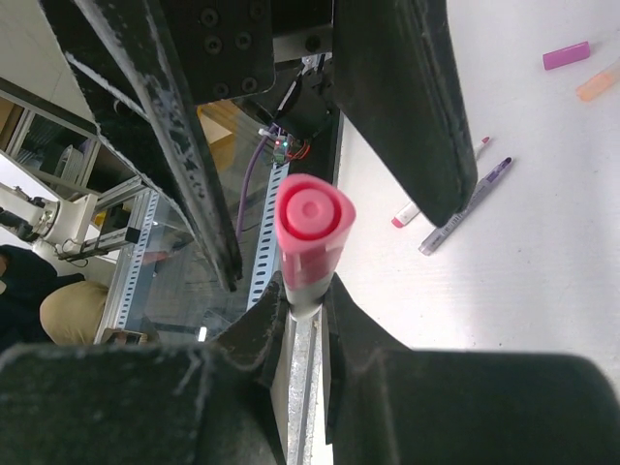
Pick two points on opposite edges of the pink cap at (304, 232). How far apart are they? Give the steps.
Real size: about 1.1 cm
Edges: (276, 232), (348, 232)
Size in the image = 348 - 276 = 72 px
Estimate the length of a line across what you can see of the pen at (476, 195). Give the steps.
Real size: about 10.5 cm
Edges: (422, 253), (511, 159)
Size in the image = sqrt((511 - 422)^2 + (253 - 159)^2) = 129 px
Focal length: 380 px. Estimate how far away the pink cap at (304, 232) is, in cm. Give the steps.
Distance from the camera = focal length * real size / size in the image = 380 * 1.1 / 72 = 5.8 cm
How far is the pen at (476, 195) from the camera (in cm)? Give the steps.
Distance from the camera = focal length * real size / size in the image = 380 * 10.5 / 129 = 30.9 cm
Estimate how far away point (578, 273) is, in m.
0.255
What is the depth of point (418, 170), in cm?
9.4
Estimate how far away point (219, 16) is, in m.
0.115
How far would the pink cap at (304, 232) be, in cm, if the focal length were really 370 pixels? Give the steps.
Distance from the camera = focal length * real size / size in the image = 370 * 1.1 / 72 = 5.7 cm
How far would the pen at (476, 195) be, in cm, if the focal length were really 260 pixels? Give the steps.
Distance from the camera = focal length * real size / size in the image = 260 * 10.5 / 129 = 21.2 cm
